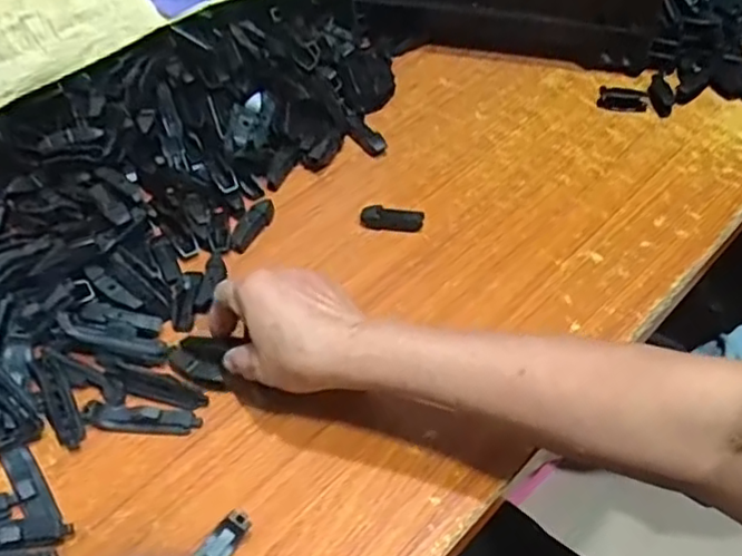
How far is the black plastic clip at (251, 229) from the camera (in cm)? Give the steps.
Edge pixels: (272, 202), (229, 249)
Physical size ≈ 5.3 cm
Size in the image = sqrt((272 - 229)^2 + (249 - 202)^2) = 64 px
Focal length ≈ 690 px
Depth = focal length * physical size / size in the image = 690 * 5.3 / 64 = 57.1 cm
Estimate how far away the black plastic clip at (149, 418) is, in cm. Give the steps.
Edge pixels: (82, 415), (202, 422)
Physical size ≈ 8.2 cm
Size in the image = sqrt((202 - 82)^2 + (422 - 415)^2) = 120 px
Depth = focal length * physical size / size in the image = 690 * 8.2 / 120 = 47.1 cm
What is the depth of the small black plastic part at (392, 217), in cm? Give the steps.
Edge pixels: (359, 216), (424, 221)
Physical size ≈ 5.5 cm
Size in the image = sqrt((424 - 359)^2 + (221 - 216)^2) = 65 px
Depth = focal length * physical size / size in the image = 690 * 5.5 / 65 = 58.4 cm
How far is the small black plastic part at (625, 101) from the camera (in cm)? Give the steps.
Edge pixels: (597, 98), (649, 103)
Physical size ≈ 5.1 cm
Size in the image = sqrt((649 - 597)^2 + (103 - 98)^2) = 52 px
Depth = focal length * physical size / size in the image = 690 * 5.1 / 52 = 67.7 cm
